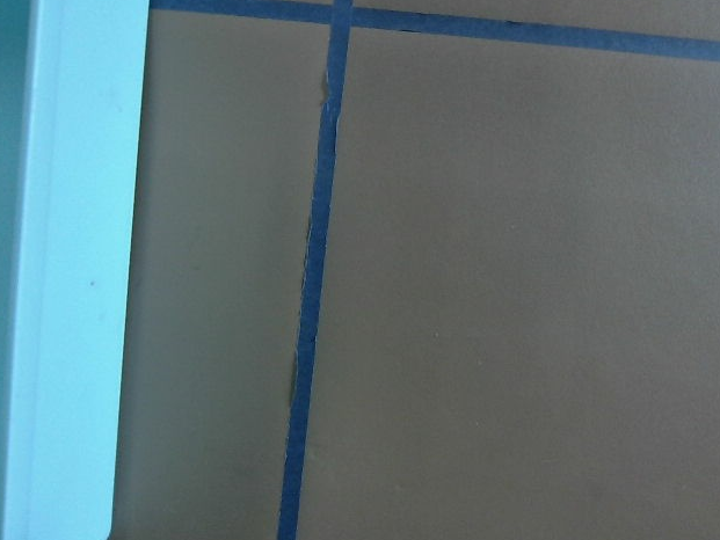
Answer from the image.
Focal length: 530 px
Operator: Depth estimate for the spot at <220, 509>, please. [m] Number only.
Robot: 0.298
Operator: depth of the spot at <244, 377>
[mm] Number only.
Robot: 294
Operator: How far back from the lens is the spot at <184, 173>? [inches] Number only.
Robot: 11.4
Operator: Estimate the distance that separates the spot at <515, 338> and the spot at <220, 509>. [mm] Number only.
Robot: 188
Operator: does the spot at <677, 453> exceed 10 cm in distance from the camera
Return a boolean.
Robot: true
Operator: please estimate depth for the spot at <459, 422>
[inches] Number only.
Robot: 11.6
